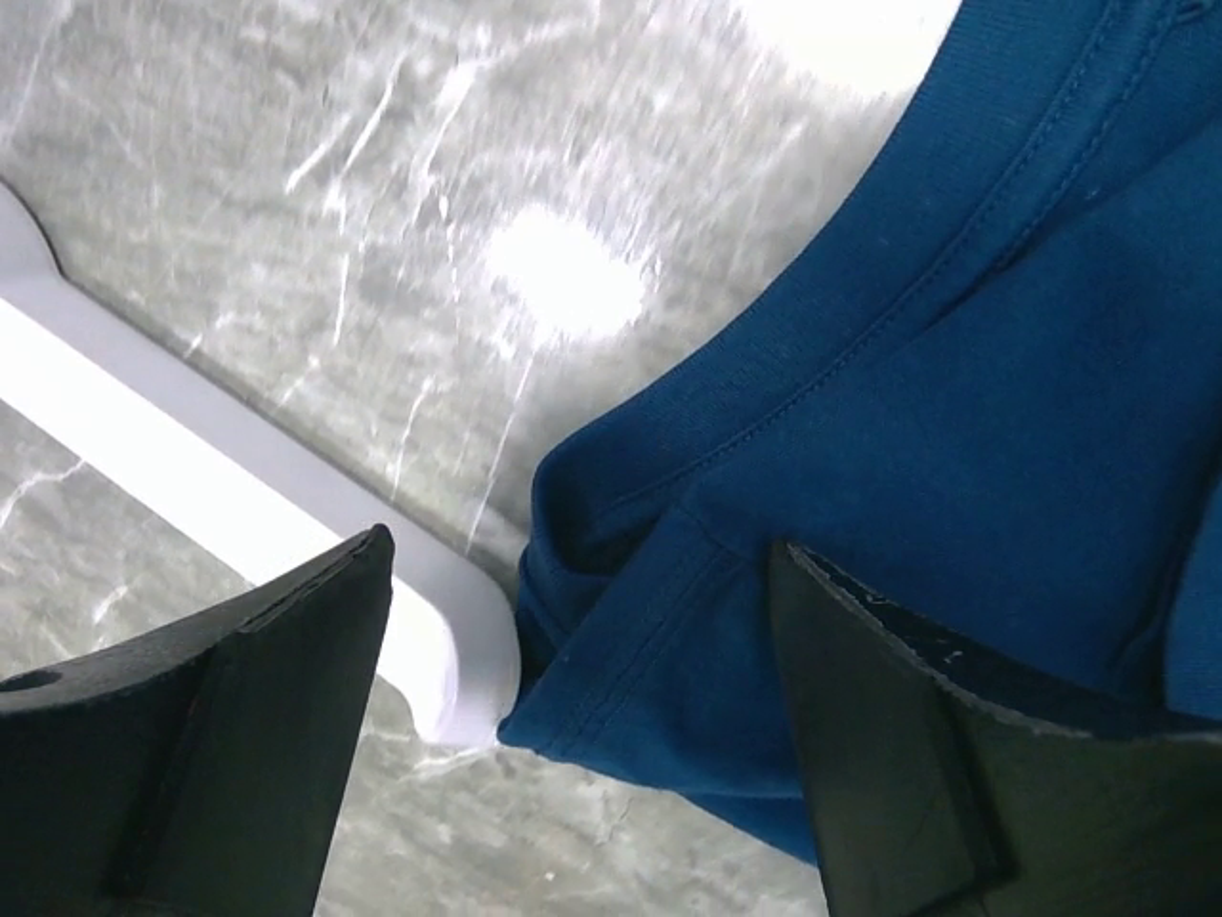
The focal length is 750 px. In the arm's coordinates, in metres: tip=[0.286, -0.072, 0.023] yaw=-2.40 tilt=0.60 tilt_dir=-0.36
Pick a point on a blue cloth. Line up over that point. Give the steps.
Blue cloth: at (965, 402)
Spot straight below the gripper: (592, 534)
Error right in the picture ≈ 0.067 m
Error up in the picture ≈ 0.035 m
Picture right, in the arm's axes = (cos(yaw), sin(yaw)) = (cos(-2.40), sin(-2.40)) = (-0.737, -0.675)
Picture up, in the arm's axes = (-sin(yaw), cos(yaw)) = (0.675, -0.737)
Move = error right × picture right + error up × picture up = 0.067 × (-0.737, -0.675) + 0.035 × (0.675, -0.737) = (-0.026, -0.071) m
New position = tip + move = (0.286, -0.072) + (-0.026, -0.071) = (0.260, -0.143) m
Distance to move = √((-0.026)² + (-0.071)²) = 0.076 m
Already lined up (within 0.02 m)? 0.076 ≥ 0.02, so no
